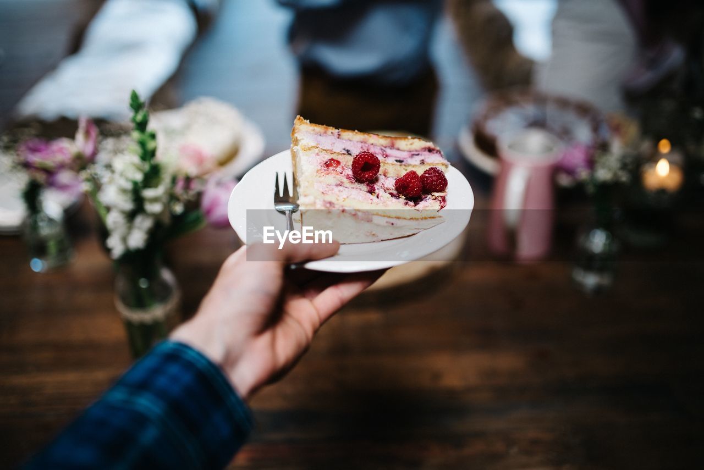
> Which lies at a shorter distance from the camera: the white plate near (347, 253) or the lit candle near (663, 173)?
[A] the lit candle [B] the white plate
B
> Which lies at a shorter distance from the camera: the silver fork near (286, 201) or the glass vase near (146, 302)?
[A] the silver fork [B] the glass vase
A
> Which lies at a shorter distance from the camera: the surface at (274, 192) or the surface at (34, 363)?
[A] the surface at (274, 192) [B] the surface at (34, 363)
A
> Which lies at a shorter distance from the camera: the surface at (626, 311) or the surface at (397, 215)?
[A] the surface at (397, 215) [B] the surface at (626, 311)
A
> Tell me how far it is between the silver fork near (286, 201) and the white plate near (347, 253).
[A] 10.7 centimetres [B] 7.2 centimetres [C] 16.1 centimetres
B
